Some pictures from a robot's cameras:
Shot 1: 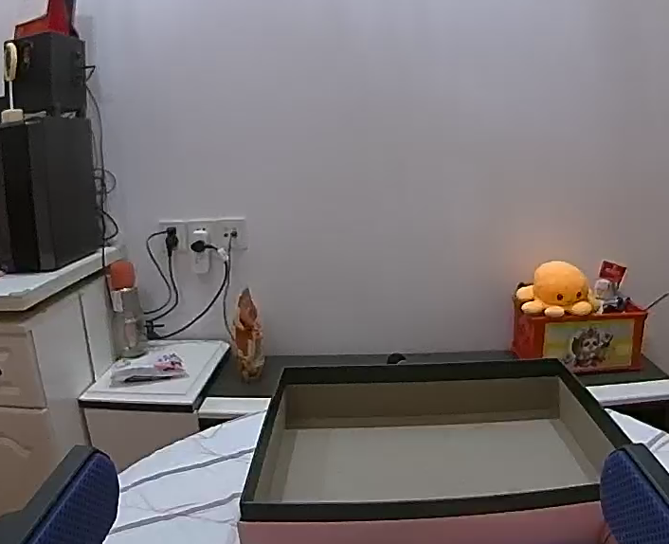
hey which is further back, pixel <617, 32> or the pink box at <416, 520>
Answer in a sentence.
Of pixel <617, 32> and the pink box at <416, 520>, the one sitting further away is pixel <617, 32>.

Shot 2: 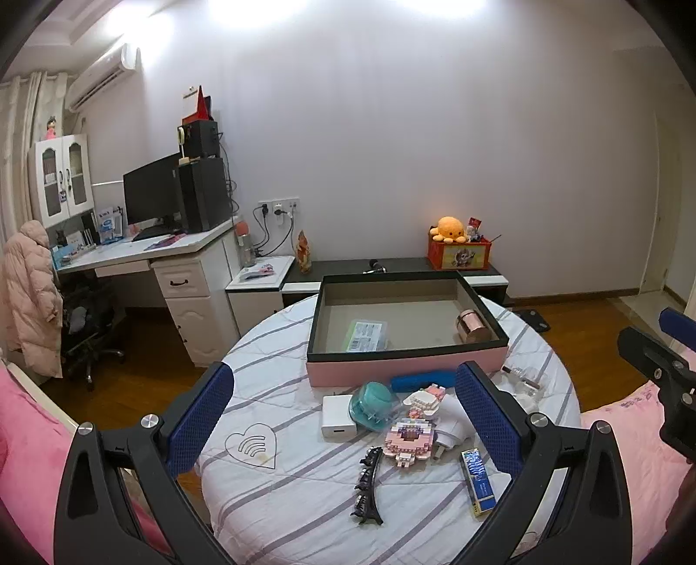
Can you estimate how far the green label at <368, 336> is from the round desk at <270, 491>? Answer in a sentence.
A straight line from the round desk at <270, 491> to the green label at <368, 336> would be 0.25 meters long.

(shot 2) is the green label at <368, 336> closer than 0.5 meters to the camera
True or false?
True

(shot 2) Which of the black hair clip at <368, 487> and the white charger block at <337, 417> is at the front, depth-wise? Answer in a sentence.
Checking the black hair clip at <368, 487> against the white charger block at <337, 417>, the one with less depth is the black hair clip.

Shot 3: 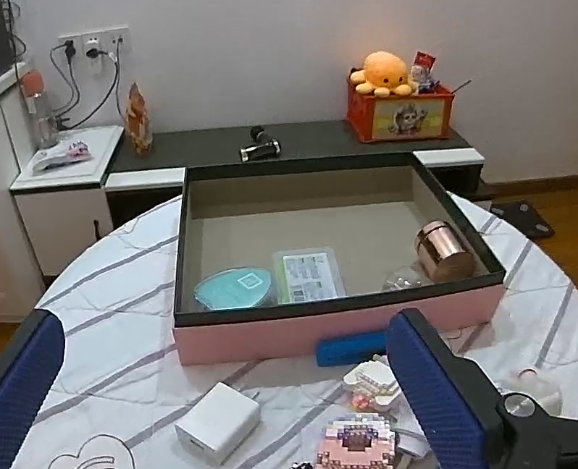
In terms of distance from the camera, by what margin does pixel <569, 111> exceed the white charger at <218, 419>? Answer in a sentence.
The camera's distance to pixel <569, 111> is greater than its distance to the white charger at <218, 419> by 1.42 meters.

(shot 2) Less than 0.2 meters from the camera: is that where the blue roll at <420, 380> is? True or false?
False

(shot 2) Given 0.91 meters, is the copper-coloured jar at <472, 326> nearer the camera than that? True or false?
True

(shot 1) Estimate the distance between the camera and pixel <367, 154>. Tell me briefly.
Looking through the camera, pixel <367, 154> is about 1.51 meters away.

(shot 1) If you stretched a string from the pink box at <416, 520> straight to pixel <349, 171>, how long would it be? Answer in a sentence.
The estimated distance from pixel <349, 171> to the pink box at <416, 520> is 1.26 meters.

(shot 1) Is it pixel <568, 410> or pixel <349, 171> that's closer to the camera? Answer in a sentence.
In the comparison between pixel <568, 410> and pixel <349, 171>, the closer to the camera is pixel <568, 410>.

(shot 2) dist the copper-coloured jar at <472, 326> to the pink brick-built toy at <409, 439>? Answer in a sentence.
The copper-coloured jar at <472, 326> and the pink brick-built toy at <409, 439> are 0.21 meters apart.

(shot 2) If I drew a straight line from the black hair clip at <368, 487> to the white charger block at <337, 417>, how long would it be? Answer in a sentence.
Between the black hair clip at <368, 487> and the white charger block at <337, 417>, the distance is 0.09 meters.

